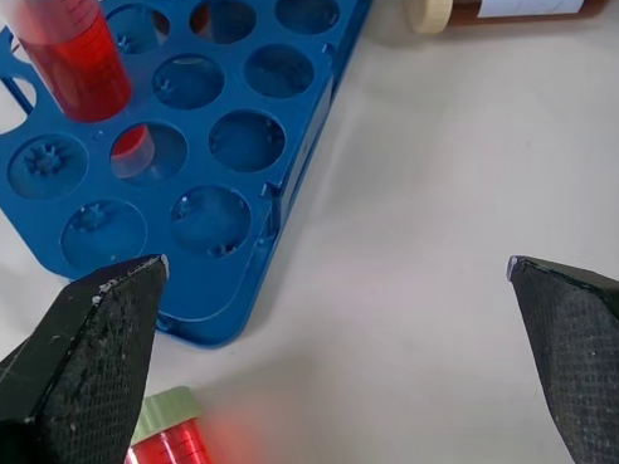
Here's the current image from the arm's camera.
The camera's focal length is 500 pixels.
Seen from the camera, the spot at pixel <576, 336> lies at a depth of 79 mm.
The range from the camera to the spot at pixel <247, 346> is 190 mm.
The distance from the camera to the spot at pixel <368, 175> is 224 mm.
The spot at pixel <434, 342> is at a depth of 195 mm.
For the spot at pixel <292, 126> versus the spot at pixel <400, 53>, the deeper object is the spot at pixel <400, 53>.
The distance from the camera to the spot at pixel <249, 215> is 174 mm.
